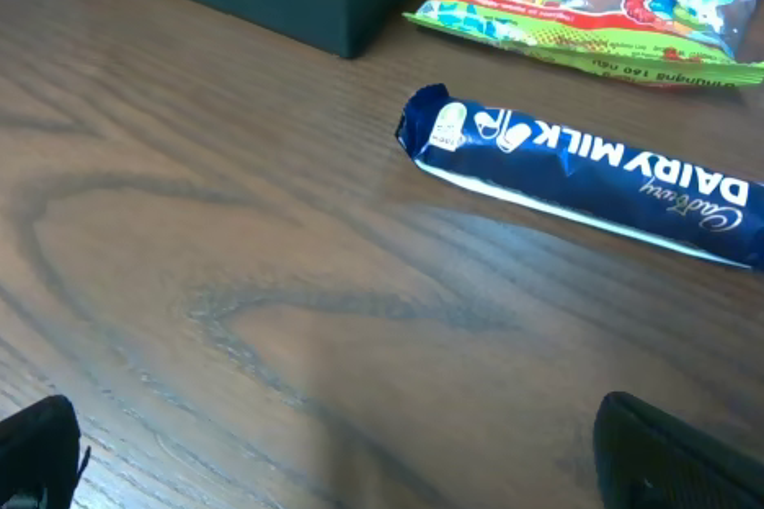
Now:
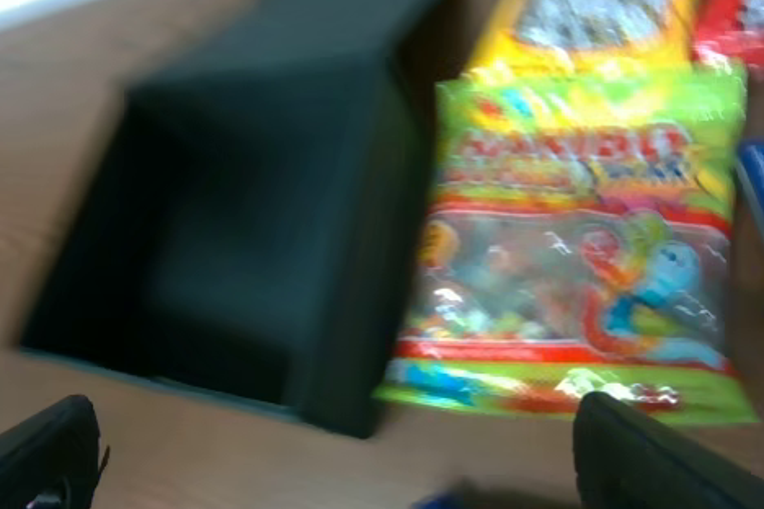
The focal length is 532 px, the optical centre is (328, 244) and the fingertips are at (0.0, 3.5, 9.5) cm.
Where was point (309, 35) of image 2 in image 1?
out of view
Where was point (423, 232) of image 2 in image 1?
out of view
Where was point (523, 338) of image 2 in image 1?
[564, 7]
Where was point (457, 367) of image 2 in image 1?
[495, 14]
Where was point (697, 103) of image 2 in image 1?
out of view
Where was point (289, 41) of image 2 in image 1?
out of view
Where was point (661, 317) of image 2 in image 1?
[696, 18]
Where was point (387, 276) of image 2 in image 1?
out of view
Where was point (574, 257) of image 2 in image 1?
out of view
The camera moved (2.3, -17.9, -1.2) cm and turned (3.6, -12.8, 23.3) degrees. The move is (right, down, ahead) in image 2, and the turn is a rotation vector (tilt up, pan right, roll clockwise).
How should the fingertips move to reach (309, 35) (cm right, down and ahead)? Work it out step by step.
In image 1: out of view, so can't triangulate
Estimated depth: about 29.8 cm
Right of the camera = (x - centre x) * depth / focal length = (309 - 328) * 29.8 / 532 = -1.1 cm
Down from the camera = (y - centre y) * depth / focal length = (35 - 244) * 29.8 / 532 = -11.7 cm
Offset = (right, down, depth) - fingertips = (-1.1, -11.7, 29.8) - (0.0, 3.5, 9.5) = (-1.1, -15.2, 20.3) cm
Between the fingers? no
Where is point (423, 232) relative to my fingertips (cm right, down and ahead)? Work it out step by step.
In image 1: out of view, so can't triangulate
Estimated depth: about 28.9 cm
Right of the camera = (x - centre x) * depth / focal length = (423 - 328) * 28.9 / 532 = 5.2 cm
Down from the camera = (y - centre y) * depth / focal length = (232 - 244) * 28.9 / 532 = -0.7 cm
Offset = (right, down, depth) - fingertips = (5.2, -0.7, 28.9) - (0.0, 3.5, 9.5) = (5.2, -4.2, 19.4) cm
Between the fingers? no
